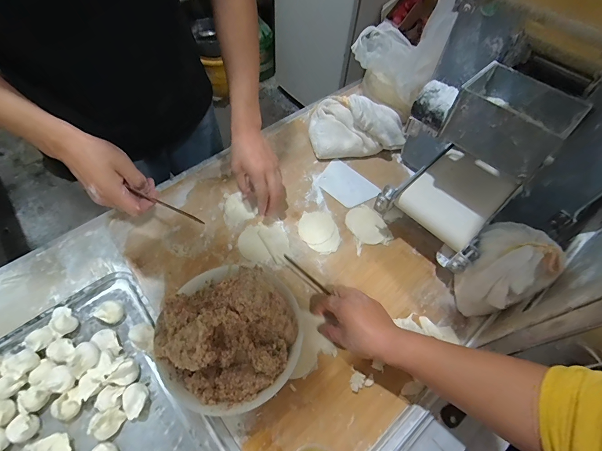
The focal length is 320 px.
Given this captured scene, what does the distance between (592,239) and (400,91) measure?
0.410m

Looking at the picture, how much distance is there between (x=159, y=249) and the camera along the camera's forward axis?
0.563m

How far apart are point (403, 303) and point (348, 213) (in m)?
0.197

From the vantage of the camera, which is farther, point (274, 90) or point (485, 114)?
point (274, 90)

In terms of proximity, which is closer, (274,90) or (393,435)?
(393,435)

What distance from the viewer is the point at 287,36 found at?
171.2 cm

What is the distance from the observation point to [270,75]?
6.773 feet

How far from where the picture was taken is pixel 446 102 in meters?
0.454

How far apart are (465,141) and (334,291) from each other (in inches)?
11.40

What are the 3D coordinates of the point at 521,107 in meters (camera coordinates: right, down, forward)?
(0.307, -0.164, 0.439)

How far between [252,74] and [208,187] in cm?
23.3

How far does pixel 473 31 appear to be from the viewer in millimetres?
443

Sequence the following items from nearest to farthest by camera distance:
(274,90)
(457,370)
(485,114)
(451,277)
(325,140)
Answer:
(457,370) < (485,114) < (451,277) < (325,140) < (274,90)

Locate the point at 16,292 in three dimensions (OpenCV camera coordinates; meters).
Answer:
(-0.489, 0.115, 0.542)

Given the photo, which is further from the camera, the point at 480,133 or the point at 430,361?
the point at 480,133

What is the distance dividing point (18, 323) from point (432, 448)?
65.3 cm

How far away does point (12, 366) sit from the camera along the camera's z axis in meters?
0.454

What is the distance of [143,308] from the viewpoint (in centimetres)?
52.8

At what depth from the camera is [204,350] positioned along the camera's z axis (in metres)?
0.368

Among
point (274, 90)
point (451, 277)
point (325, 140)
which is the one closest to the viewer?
point (451, 277)

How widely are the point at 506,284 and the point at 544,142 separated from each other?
0.187 meters

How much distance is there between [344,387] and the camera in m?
0.459

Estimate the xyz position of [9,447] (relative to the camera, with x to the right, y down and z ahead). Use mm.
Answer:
(-395, 300, 426)
